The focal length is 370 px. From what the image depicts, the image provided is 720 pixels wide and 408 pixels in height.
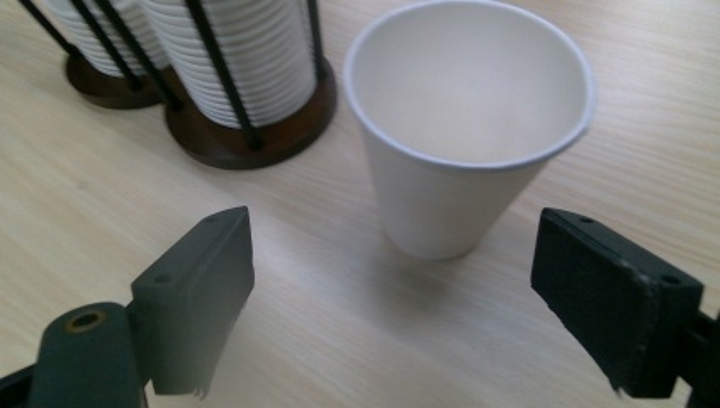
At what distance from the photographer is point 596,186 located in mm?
190

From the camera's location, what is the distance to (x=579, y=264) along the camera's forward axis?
81 mm

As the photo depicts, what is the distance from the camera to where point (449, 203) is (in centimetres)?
11.5

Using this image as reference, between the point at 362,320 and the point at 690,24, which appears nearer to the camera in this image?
the point at 362,320

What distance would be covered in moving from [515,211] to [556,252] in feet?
0.33

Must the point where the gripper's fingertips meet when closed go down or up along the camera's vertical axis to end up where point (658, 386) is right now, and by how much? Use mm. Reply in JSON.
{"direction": "down", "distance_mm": 27}

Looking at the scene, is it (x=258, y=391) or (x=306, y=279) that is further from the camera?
(x=306, y=279)

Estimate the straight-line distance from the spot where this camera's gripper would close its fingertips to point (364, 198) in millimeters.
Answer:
84

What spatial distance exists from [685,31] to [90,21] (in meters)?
0.36

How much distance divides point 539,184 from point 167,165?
208mm

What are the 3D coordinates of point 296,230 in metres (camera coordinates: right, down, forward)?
(-0.032, 0.014, 0.188)

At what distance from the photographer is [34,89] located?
25.9 cm

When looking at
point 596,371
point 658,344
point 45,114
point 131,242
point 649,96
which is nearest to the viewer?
point 658,344

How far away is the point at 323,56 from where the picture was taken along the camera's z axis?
0.23 m

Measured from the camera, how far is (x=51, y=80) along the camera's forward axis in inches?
10.33

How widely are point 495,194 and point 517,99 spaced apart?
47 millimetres

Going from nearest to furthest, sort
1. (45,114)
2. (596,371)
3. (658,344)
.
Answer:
(658,344) < (596,371) < (45,114)

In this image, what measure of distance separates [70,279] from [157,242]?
0.04 m

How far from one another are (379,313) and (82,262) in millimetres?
153

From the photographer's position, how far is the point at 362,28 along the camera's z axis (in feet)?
0.88

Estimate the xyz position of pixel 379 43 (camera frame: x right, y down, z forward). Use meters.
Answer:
(0.007, -0.054, 0.124)

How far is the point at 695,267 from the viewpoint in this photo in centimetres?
16.5

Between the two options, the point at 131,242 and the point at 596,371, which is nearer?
the point at 596,371

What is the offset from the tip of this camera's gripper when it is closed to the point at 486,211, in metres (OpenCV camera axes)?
(0.034, -0.004, 0.012)

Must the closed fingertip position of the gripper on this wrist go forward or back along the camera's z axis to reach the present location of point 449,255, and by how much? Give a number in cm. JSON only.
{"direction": "forward", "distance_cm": 5.8}

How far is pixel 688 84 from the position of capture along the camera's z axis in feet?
0.73

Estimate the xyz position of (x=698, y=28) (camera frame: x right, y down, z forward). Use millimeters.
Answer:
(227, -117, 246)
